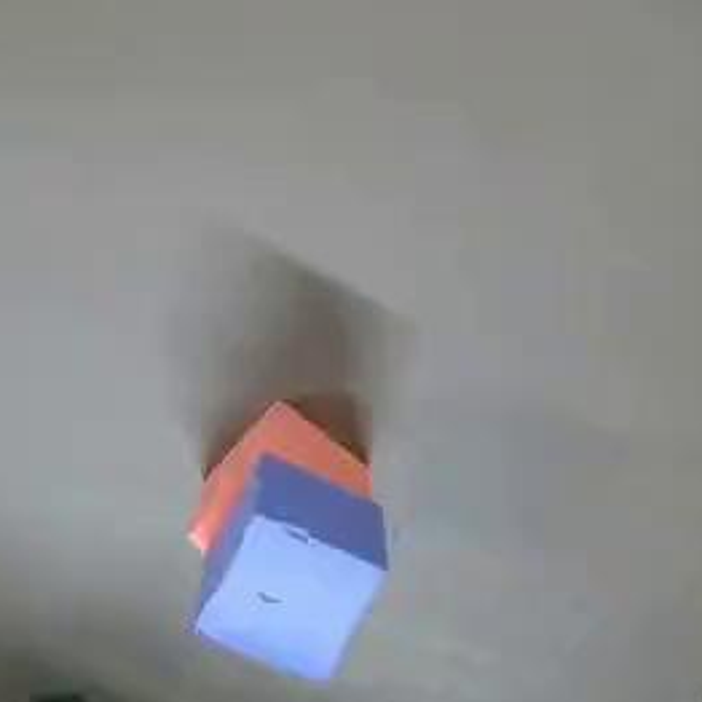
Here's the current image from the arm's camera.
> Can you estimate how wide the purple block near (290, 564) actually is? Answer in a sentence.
Side to side, the width of the purple block near (290, 564) is about 6.6 centimetres.
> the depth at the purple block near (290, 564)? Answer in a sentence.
The range from the camera to the purple block near (290, 564) is 40.9 centimetres.
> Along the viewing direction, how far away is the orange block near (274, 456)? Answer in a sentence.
The z-distance from the camera to the orange block near (274, 456) is 45.8 centimetres.
